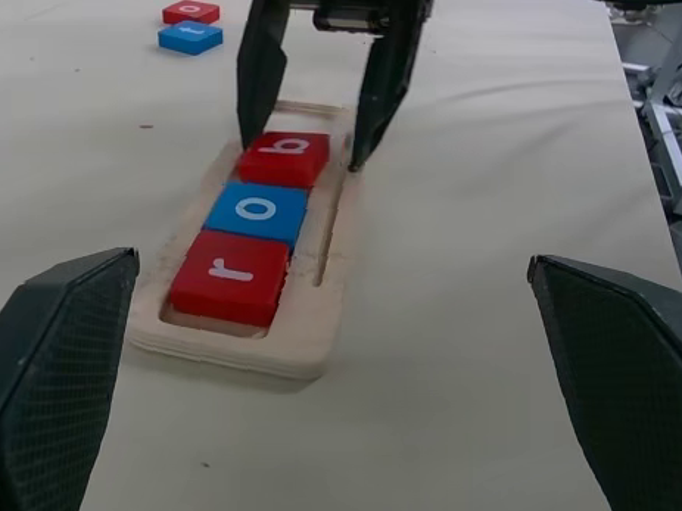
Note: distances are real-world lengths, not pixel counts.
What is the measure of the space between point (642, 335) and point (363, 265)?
0.143 meters

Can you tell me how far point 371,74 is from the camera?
9.28 inches

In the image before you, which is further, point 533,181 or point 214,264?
point 533,181

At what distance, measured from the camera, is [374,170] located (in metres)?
0.269

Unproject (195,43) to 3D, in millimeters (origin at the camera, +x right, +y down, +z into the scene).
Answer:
(-96, -139, 368)

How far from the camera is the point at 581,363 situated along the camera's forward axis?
3.56 inches

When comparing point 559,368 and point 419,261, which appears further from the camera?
point 419,261

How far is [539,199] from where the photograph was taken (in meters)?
0.271

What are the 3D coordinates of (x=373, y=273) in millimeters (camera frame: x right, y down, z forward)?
(11, 6, 212)

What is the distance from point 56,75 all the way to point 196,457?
0.276 meters

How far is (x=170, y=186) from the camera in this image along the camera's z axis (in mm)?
242

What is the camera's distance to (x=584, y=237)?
25.3cm

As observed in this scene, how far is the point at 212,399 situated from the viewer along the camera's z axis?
0.163 m

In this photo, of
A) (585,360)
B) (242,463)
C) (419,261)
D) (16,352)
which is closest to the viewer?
(16,352)

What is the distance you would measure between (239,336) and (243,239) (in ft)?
0.137

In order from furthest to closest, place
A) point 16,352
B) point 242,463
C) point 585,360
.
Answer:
point 242,463, point 585,360, point 16,352

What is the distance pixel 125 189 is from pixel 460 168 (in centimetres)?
15.5

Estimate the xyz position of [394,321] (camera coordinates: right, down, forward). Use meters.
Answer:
(0.017, 0.022, 0.194)

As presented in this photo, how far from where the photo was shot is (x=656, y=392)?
0.072 meters

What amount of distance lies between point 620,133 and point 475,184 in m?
0.127

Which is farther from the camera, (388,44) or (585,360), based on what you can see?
(388,44)

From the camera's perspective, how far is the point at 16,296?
0.235ft

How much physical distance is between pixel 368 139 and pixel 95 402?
0.181 meters
